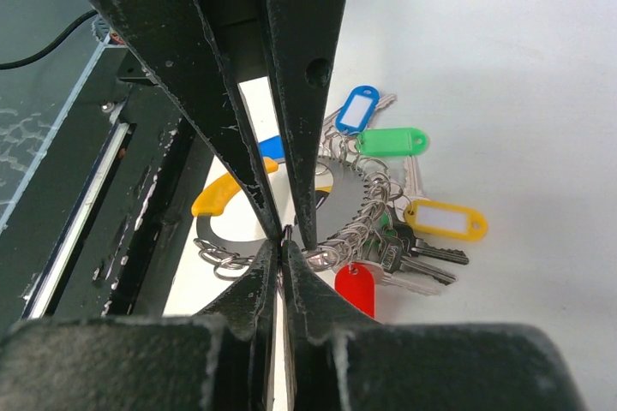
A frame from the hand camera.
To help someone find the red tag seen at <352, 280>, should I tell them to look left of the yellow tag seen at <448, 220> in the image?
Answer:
yes
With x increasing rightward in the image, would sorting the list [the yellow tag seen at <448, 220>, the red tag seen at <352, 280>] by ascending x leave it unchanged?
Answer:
no
